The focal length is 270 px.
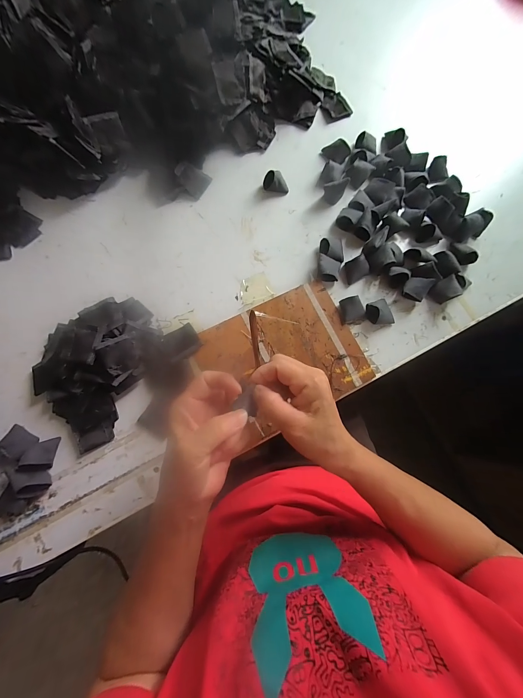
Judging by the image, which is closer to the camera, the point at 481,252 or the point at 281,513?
the point at 281,513

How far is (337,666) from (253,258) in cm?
45.4

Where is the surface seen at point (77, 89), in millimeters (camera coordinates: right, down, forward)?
(-269, -379, 400)

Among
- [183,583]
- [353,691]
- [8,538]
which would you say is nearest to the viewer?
[353,691]

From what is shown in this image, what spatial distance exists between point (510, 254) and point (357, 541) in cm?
50.6

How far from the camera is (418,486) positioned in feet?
0.910

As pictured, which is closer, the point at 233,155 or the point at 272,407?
the point at 272,407

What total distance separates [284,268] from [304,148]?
245mm

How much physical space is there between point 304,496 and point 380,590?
0.446 feet

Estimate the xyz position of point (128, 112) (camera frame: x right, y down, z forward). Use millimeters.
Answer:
(-210, -374, 433)

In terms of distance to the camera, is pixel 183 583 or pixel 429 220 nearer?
pixel 183 583

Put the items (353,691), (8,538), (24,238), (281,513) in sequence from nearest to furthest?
(353,691), (281,513), (8,538), (24,238)

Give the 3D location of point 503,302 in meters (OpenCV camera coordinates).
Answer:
(0.394, -0.075, 0.445)

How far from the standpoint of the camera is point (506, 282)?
448 millimetres

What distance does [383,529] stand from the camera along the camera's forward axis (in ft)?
0.933

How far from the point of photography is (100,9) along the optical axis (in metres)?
0.419

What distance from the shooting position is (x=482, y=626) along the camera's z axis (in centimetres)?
19.2

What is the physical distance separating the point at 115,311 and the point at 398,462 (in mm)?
1248

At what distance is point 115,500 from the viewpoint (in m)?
0.372

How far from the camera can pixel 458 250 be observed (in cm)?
44.7

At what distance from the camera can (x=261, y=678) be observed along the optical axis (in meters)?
0.178

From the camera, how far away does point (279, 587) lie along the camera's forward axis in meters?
0.241

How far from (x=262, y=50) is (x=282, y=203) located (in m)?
0.249
